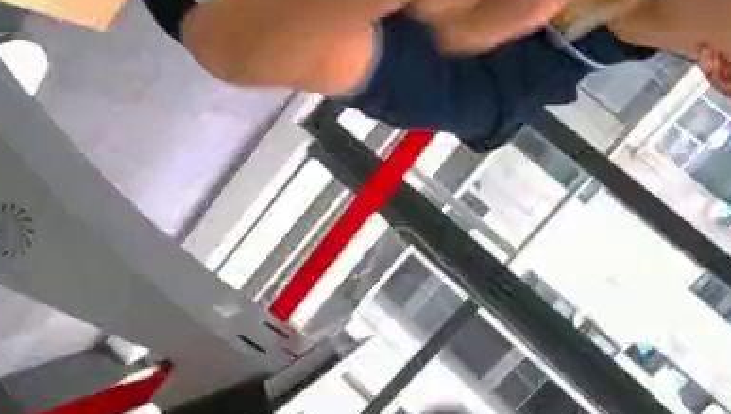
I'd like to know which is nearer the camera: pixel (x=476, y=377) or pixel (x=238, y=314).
pixel (x=238, y=314)
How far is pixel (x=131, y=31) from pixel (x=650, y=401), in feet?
8.4
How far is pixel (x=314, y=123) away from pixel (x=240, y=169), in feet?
1.4
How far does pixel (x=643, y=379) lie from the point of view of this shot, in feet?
11.8
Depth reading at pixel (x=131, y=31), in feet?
7.3
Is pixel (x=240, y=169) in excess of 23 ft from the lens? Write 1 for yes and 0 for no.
0
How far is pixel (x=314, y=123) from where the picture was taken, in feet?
12.9
